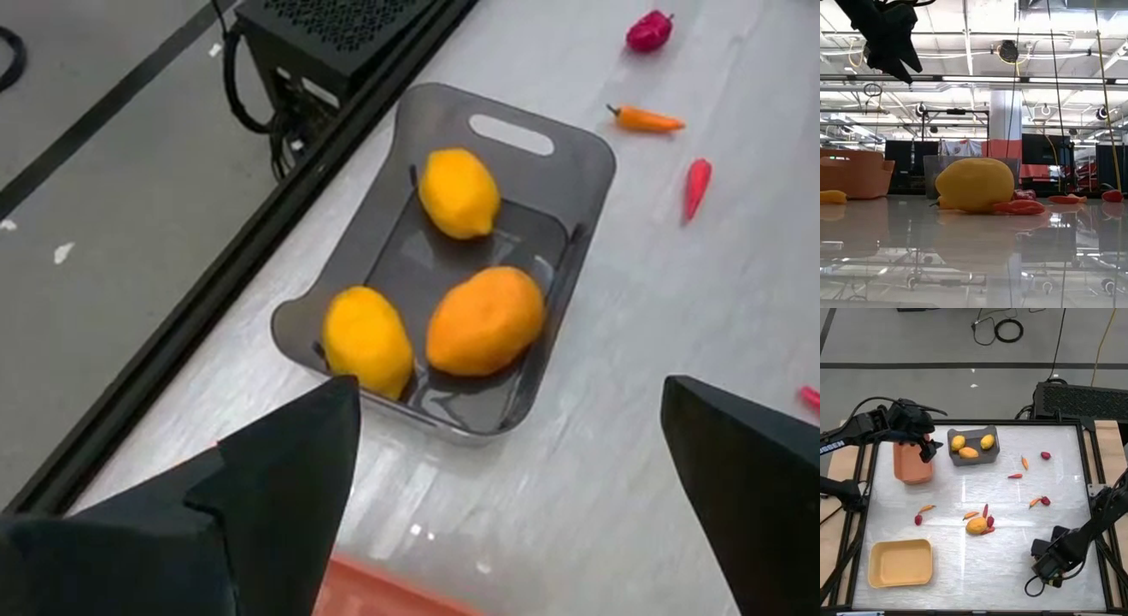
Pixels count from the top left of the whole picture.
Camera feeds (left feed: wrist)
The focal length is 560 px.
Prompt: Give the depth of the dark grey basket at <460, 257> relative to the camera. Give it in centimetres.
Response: Around 38.5cm.

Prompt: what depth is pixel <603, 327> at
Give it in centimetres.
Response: Around 35.9cm.

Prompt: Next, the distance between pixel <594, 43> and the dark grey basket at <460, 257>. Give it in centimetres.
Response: Around 24.2cm.

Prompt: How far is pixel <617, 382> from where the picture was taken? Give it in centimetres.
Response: Around 34.2cm.

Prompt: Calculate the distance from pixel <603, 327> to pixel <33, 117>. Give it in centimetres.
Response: Around 182.0cm.

